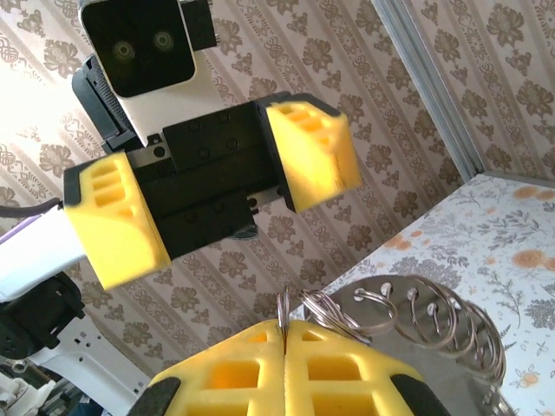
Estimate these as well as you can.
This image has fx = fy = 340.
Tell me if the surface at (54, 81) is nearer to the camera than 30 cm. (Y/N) N
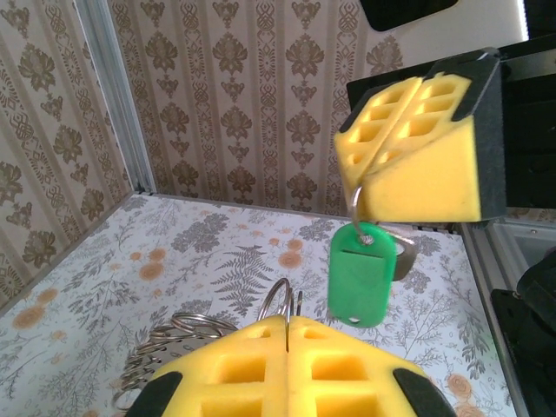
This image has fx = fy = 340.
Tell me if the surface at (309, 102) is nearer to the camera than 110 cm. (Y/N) Y
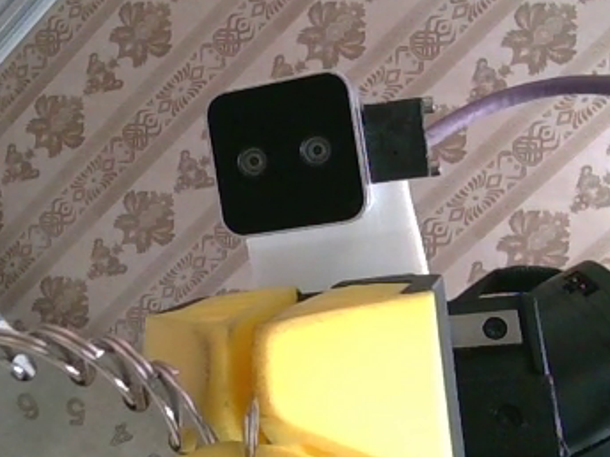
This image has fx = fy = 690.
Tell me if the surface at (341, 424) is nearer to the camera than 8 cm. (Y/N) N
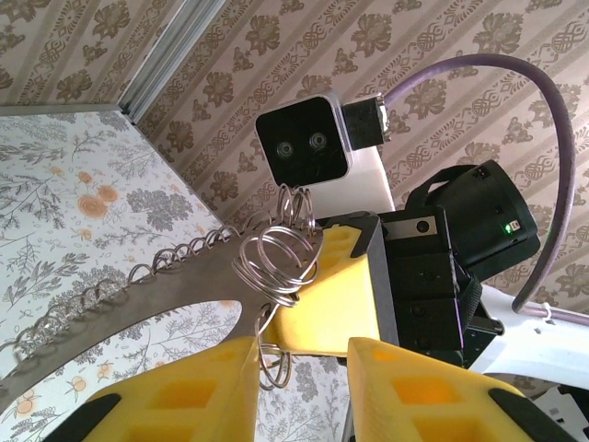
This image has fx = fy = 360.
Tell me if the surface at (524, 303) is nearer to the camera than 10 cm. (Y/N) N
